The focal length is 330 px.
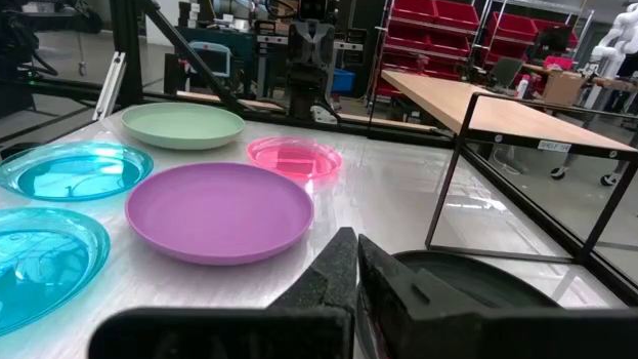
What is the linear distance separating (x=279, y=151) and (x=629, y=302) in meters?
0.481

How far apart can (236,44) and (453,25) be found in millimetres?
2442

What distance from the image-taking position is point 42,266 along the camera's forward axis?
10.53 inches

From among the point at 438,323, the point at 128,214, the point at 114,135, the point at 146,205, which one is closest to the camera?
the point at 438,323

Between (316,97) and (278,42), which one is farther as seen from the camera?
(316,97)

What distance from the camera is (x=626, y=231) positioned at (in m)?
2.286

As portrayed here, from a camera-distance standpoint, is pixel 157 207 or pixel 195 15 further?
pixel 195 15

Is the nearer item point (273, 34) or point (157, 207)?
point (157, 207)

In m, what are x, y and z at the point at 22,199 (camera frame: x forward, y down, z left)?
(0.343, 0.021, 0.311)

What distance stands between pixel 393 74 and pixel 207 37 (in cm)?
226.3

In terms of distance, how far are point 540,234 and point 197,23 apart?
9.084 ft

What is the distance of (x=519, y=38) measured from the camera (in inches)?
145.38

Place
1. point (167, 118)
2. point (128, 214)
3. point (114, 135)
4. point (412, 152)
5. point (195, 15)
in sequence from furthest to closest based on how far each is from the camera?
point (195, 15) → point (412, 152) → point (167, 118) → point (114, 135) → point (128, 214)

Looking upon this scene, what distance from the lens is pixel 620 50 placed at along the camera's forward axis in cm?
264.6

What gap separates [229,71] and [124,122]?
2.267 meters

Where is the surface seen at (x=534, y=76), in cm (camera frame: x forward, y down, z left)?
(313.8, -97.4, -203.6)

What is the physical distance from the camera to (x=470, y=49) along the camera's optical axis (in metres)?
3.643

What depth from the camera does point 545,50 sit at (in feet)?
11.934

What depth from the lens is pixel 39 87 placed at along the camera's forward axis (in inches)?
26.60

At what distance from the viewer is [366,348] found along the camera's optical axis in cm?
24.1

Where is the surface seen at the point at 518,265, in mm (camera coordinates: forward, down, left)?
(379, 98, -229)

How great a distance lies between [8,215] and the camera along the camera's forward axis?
0.299 meters

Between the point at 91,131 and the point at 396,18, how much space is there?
3.646 meters
